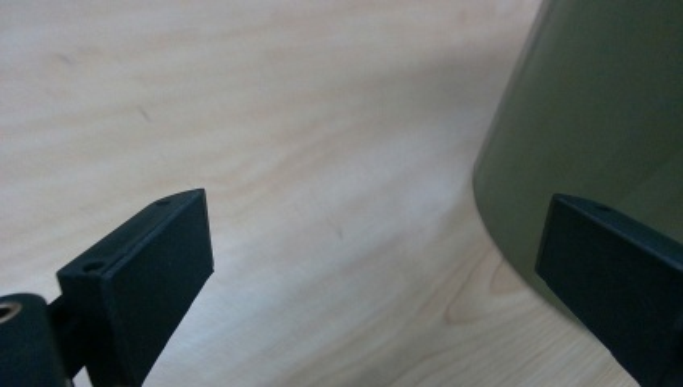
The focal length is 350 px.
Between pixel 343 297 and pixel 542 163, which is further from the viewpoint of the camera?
pixel 343 297

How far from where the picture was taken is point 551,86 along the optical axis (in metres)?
0.115

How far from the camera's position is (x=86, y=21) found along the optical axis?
0.899 feet

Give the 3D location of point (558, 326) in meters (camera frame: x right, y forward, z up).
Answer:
(0.095, 0.153, -0.058)

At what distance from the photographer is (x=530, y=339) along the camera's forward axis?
0.487 feet

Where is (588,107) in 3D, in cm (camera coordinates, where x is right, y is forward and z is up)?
(7.2, 10.1, 2.5)

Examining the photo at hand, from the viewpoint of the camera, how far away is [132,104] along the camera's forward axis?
21.8 cm

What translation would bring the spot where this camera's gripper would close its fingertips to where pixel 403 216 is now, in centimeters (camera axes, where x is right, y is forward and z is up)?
(2.3, 6.9, -0.5)

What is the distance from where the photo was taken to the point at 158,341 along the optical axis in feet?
0.230

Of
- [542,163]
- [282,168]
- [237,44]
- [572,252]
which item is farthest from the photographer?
[237,44]

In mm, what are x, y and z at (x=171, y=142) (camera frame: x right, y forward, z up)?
(-98, 200, 29)

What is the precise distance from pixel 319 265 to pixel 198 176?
0.083 metres

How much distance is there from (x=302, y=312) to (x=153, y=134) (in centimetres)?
13.7

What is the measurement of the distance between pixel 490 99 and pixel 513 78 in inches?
4.39

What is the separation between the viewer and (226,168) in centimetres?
19.2

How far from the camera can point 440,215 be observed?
0.185 m

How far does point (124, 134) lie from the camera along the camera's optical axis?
20.1 cm

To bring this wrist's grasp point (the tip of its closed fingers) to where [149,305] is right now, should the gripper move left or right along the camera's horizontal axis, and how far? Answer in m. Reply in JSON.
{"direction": "left", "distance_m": 0.047}

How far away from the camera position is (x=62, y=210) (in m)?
0.166

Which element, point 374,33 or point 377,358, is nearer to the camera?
point 377,358

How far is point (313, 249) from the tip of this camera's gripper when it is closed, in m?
0.060

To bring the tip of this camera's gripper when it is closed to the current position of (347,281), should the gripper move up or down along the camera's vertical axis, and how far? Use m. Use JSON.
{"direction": "down", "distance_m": 0.032}

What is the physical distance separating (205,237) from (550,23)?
4.93 inches

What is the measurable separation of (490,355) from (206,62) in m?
0.253

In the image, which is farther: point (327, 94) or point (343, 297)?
point (327, 94)

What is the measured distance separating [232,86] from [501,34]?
0.832ft

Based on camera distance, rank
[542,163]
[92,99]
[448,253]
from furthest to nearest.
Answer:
[92,99] → [448,253] → [542,163]
